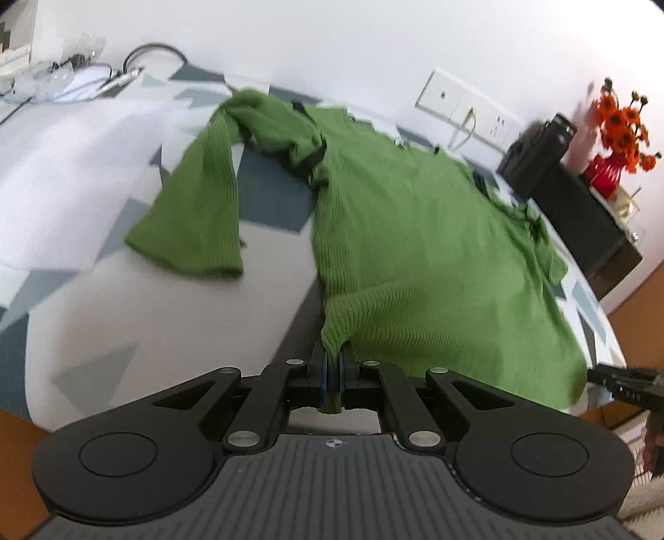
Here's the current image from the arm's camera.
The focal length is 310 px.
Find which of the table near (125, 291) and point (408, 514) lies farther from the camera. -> The table near (125, 291)
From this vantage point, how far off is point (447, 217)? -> 351 millimetres
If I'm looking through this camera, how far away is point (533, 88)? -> 499 millimetres
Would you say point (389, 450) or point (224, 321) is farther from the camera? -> Point (224, 321)
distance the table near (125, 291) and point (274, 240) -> 119 millimetres
